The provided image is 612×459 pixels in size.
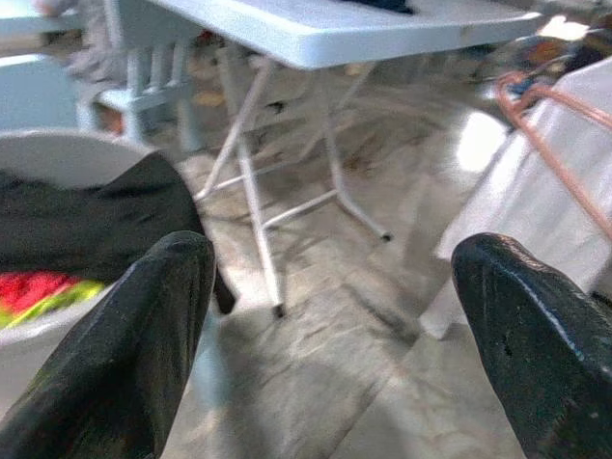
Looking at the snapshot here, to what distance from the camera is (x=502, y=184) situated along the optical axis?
0.780 meters

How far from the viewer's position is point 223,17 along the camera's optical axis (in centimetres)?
53.0

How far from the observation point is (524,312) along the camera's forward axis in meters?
0.070

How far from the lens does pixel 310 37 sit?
44.0 cm

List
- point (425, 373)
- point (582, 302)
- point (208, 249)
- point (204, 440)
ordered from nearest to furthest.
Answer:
point (582, 302) → point (208, 249) → point (204, 440) → point (425, 373)

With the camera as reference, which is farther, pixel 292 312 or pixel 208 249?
pixel 292 312

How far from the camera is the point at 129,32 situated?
3.513 feet

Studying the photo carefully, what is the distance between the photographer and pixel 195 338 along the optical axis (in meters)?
0.094

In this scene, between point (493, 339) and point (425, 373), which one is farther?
point (425, 373)

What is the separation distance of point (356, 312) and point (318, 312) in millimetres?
110

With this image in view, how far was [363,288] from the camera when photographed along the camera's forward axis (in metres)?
1.150

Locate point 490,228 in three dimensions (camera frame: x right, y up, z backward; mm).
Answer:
(399, 3, -838)

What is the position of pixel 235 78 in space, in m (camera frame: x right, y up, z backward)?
(-0.169, 0.361, -0.930)

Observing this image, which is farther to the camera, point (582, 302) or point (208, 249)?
point (208, 249)

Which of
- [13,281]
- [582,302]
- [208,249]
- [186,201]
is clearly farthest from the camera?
[186,201]

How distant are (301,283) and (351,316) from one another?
0.171 m

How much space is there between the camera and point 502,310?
0.256ft

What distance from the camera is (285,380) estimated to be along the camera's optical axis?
0.906 m

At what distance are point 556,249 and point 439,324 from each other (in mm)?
350

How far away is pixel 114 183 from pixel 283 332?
63.0cm

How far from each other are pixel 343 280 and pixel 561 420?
1.110 meters

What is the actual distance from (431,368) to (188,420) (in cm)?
59.2

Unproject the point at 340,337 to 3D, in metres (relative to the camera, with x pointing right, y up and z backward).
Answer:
(0.089, -0.279, -1.012)
